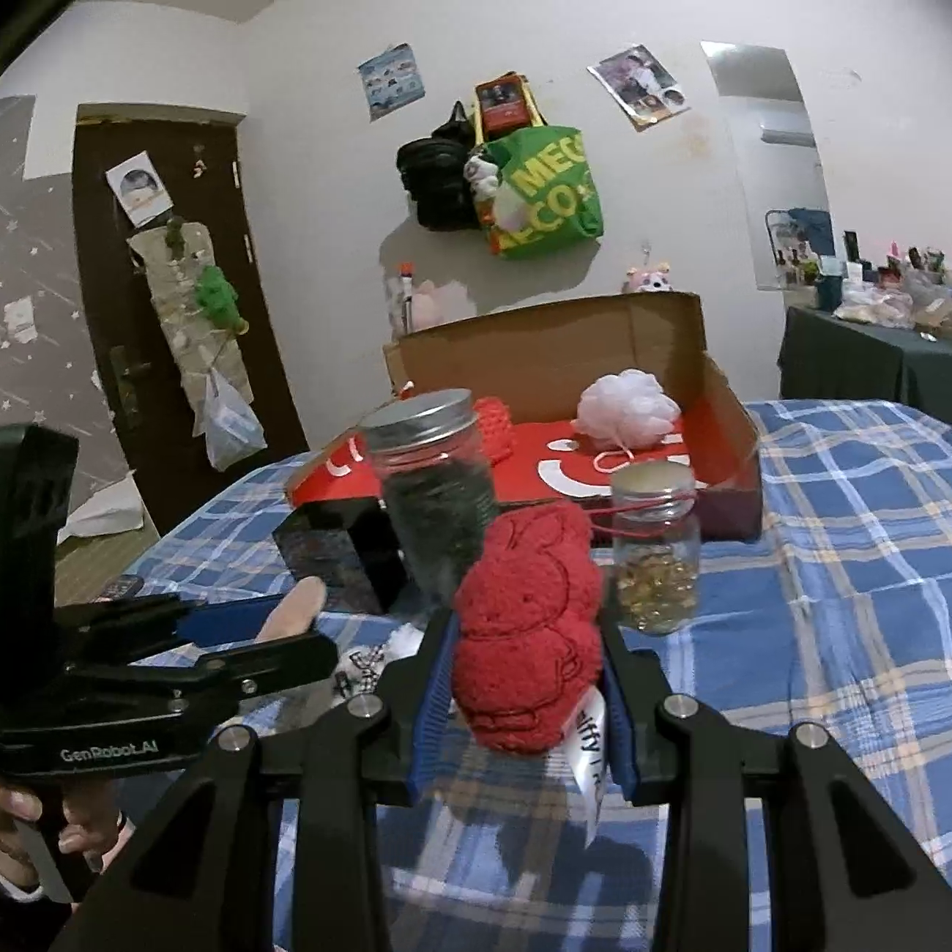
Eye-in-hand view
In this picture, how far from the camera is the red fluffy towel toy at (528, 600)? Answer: 0.104m
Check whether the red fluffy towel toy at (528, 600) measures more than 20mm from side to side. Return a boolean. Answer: True
